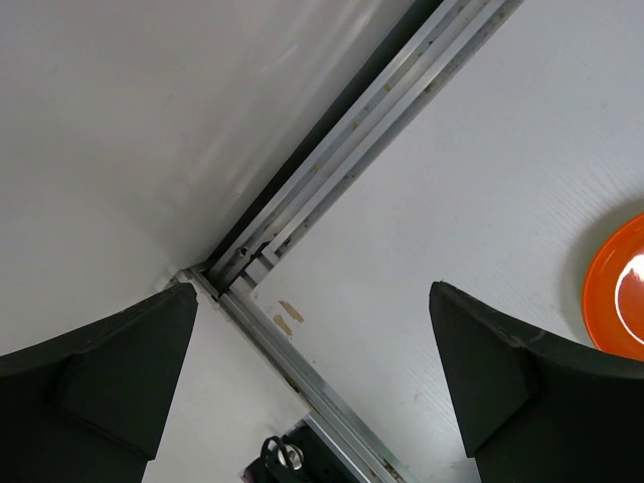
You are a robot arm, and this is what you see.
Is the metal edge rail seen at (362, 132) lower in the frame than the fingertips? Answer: No.
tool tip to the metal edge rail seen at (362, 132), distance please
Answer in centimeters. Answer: The fingertips are 27.6 cm from the metal edge rail seen at (362, 132).
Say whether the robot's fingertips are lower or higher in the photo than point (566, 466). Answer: The robot's fingertips are higher in the photo.
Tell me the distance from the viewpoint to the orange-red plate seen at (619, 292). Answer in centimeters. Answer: It's 30.4 cm away.
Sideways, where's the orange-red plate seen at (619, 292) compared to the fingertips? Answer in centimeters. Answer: 23.6 cm to the right, approximately.
